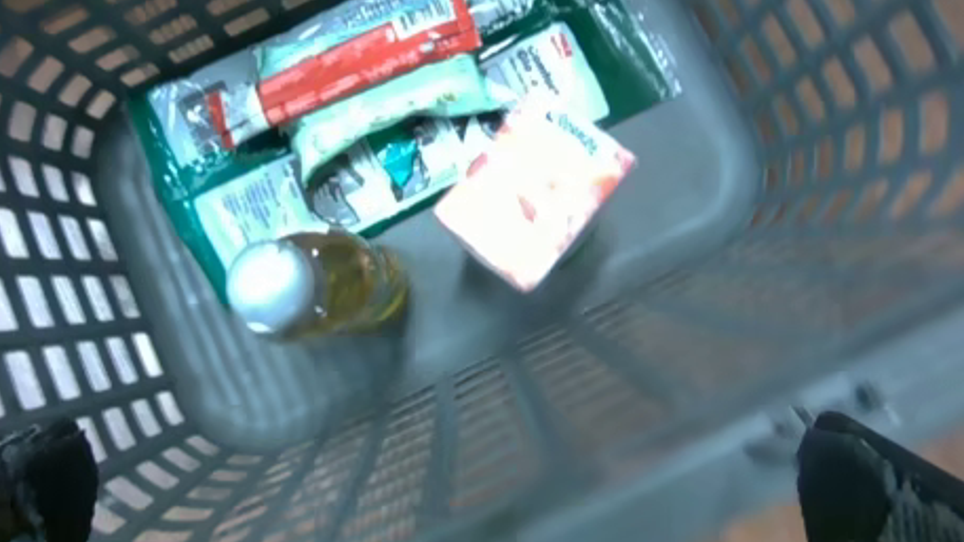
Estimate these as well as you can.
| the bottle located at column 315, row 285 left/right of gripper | left |
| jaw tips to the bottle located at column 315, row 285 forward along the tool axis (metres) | 0.13 |
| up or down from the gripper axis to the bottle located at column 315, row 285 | down |
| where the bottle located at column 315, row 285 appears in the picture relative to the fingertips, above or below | above |
